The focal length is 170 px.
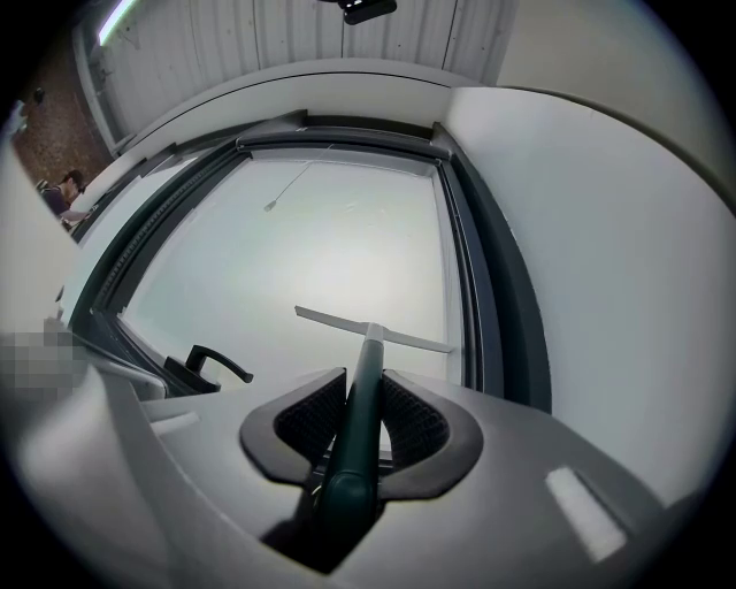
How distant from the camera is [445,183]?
40.8 cm

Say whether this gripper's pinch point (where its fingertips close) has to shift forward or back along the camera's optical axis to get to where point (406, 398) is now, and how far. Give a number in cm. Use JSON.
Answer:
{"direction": "back", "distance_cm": 3.1}

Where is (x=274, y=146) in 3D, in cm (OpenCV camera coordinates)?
(-33.7, -51.2, 47.0)

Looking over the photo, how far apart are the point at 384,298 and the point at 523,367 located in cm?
22.3

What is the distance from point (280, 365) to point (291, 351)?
0.087ft

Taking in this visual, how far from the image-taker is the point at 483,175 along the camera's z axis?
0.358 meters

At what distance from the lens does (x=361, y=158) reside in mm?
513

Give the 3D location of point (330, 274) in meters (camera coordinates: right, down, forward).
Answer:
(-0.070, -0.029, 0.312)

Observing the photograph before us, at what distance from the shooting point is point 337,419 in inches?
3.45

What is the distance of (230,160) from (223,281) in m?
0.553

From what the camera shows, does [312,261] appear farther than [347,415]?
Yes

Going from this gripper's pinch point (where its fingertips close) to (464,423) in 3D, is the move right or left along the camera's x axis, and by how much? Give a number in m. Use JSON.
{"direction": "right", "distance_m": 0.040}

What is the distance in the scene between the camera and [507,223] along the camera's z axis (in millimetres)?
266

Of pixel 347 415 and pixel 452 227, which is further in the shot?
pixel 452 227

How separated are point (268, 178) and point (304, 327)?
1.756 ft

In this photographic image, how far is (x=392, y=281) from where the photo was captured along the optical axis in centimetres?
31.8

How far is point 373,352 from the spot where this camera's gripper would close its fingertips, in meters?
0.025

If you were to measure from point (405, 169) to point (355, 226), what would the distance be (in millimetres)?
347

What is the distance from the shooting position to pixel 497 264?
232mm

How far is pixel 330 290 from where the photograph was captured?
0.296 m

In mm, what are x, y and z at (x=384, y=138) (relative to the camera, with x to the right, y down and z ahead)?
(51, -485, 452)

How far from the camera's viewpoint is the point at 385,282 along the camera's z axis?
0.315 metres

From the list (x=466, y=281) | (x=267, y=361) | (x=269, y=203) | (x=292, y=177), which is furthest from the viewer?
(x=292, y=177)

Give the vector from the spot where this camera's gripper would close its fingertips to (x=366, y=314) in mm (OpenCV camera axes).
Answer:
(3, -13, 174)

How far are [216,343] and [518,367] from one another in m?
0.430

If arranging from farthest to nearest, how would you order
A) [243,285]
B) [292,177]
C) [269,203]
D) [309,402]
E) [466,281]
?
[292,177], [269,203], [243,285], [466,281], [309,402]

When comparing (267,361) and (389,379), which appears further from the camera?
(267,361)
